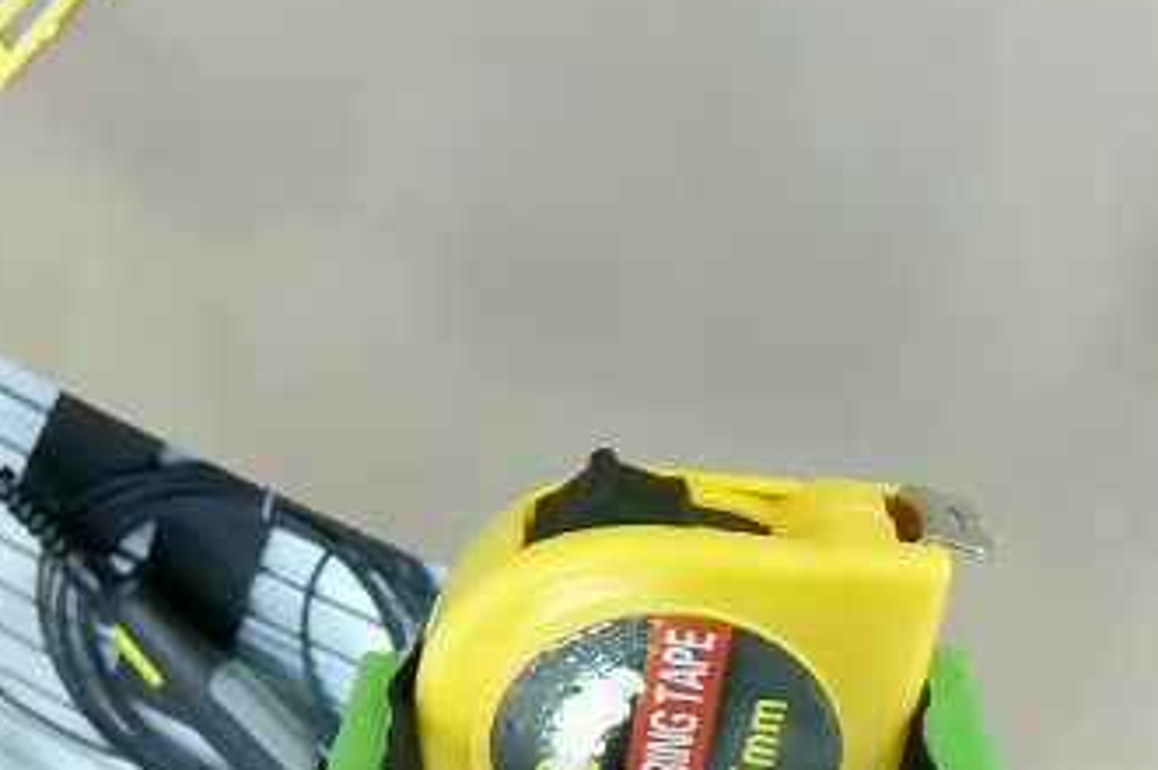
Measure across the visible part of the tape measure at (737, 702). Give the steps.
Physical size ≈ 4.9 cm
Endpoints: (422, 667), (912, 722)
Size in the image = sqrt((912 - 422)^2 + (722 - 667)^2) = 493 px
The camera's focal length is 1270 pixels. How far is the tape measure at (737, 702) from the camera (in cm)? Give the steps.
Depth = focal length * physical size / size in the image = 1270 * 4.9 / 493 = 12.6 cm
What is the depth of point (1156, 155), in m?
0.41
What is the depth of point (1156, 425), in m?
0.44
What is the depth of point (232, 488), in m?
0.61
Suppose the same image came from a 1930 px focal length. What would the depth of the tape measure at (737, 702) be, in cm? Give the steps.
Depth = focal length * physical size / size in the image = 1930 * 4.9 / 493 = 19.2 cm
